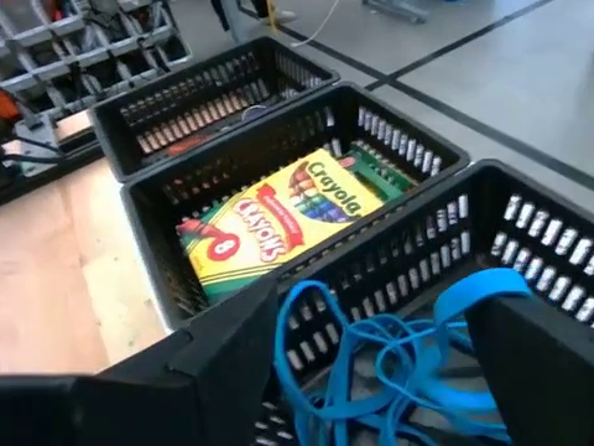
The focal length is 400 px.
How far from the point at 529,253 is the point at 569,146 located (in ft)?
5.82

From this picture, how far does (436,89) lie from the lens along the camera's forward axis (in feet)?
6.79

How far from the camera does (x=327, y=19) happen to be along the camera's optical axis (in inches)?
118.86

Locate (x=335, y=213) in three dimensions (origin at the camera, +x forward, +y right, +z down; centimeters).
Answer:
(20.6, 2.1, -0.5)

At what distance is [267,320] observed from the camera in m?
0.09

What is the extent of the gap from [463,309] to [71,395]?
0.280ft

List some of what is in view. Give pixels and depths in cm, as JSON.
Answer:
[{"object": "crayon box", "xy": [281, 216], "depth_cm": 21.5}]

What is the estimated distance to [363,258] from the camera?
17.0 cm

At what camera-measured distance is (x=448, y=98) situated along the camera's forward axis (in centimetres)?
199.6

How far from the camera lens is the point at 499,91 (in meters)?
1.94

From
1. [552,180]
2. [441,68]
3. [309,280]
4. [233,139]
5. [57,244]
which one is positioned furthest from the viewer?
[441,68]

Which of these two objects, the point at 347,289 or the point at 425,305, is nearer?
the point at 347,289

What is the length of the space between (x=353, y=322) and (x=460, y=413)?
5.8 cm

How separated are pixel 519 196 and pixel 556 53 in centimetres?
248.6

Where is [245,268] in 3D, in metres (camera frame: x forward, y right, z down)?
(0.198, -0.024, 0.022)

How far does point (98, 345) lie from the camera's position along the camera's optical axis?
400 millimetres

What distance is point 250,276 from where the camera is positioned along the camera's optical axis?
0.19 m

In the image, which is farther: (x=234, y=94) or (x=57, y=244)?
(x=57, y=244)
